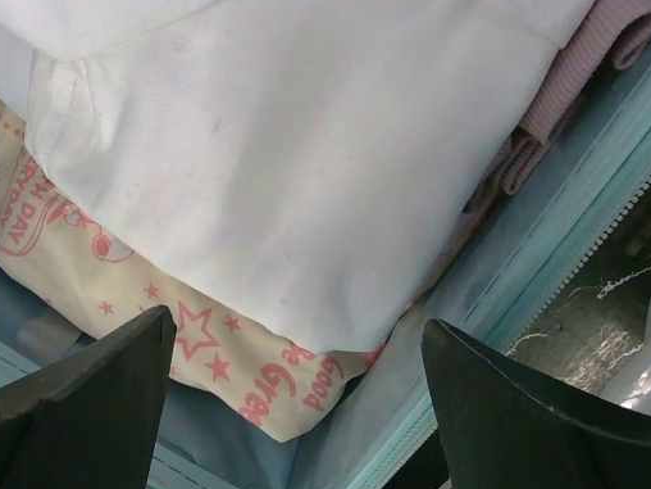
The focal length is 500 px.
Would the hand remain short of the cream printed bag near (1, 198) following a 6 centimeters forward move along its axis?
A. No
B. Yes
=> B
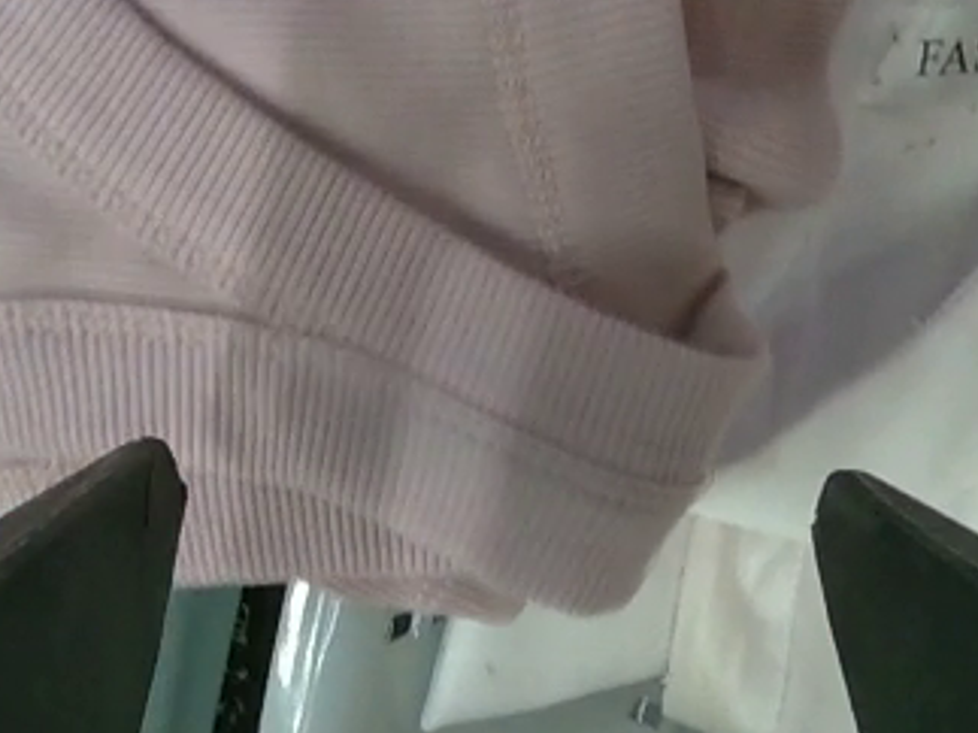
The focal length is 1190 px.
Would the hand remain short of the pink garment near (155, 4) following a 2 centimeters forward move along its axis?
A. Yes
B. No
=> A
